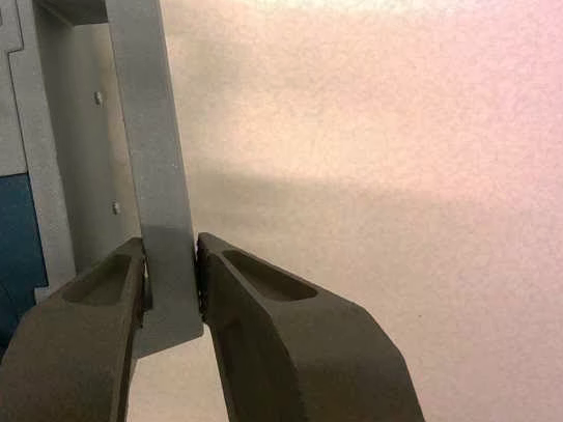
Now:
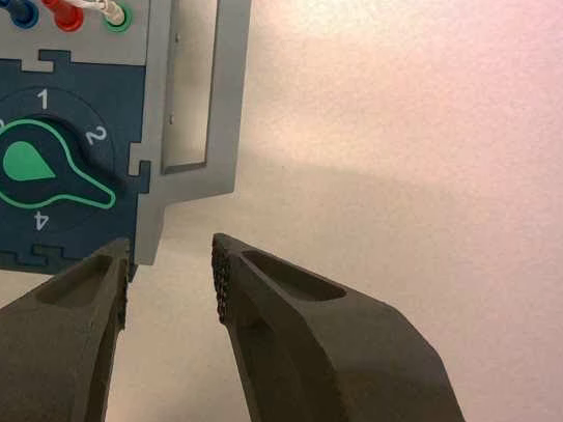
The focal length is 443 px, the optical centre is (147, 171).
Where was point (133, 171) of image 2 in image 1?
hidden
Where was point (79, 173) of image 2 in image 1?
out of view
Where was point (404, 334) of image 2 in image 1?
on the gripper
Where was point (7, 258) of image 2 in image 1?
out of view
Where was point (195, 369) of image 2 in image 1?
out of view
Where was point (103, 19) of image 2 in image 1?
out of view
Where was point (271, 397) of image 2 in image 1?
on the gripper
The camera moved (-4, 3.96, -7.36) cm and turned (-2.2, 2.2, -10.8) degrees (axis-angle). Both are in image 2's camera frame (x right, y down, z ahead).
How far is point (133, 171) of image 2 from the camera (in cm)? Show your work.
Match in image 1: hidden, so can't triangulate
Depth by eye: about 21.6 cm
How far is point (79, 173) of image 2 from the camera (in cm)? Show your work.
Match in image 1: out of view, so can't triangulate
Depth by eye: about 19.9 cm
